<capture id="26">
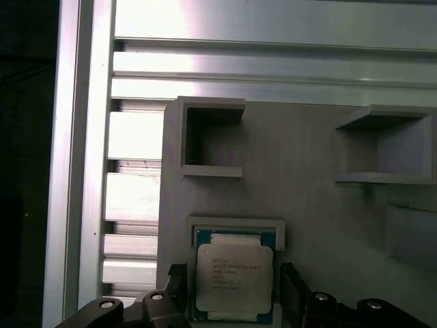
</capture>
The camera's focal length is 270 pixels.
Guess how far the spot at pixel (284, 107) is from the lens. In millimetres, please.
171 millimeters.

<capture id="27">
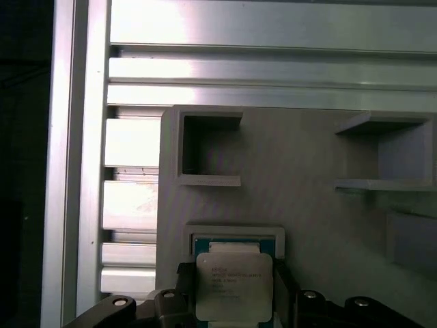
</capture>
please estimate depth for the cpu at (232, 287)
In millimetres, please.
147 millimeters.

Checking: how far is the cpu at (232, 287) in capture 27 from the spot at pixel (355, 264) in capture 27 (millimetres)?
79 millimeters.

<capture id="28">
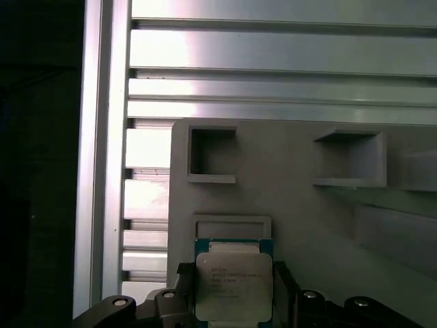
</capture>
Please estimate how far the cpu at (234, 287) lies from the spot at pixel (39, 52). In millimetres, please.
1269 millimeters.

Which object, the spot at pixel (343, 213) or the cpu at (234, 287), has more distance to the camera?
The spot at pixel (343, 213).

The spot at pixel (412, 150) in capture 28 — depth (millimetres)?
206 millimeters.

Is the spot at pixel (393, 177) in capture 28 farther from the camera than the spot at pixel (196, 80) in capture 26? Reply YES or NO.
YES.

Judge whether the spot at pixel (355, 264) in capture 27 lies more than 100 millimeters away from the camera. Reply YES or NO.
YES.

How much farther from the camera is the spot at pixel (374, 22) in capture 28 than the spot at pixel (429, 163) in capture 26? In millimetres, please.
86 millimeters.

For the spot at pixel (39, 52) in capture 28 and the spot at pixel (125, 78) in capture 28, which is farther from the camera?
The spot at pixel (39, 52) in capture 28.

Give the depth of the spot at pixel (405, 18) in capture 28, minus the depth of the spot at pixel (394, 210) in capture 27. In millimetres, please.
49 millimeters.

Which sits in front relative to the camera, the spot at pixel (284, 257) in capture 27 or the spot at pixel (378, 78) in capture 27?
The spot at pixel (284, 257) in capture 27.

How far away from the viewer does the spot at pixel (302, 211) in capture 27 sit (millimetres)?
166 millimeters.

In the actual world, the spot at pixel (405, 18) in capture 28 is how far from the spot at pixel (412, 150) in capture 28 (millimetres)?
106 millimeters.

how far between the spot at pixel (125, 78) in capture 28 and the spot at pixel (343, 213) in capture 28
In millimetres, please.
200 millimeters.

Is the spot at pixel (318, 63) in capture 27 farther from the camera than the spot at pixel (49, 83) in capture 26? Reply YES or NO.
NO.

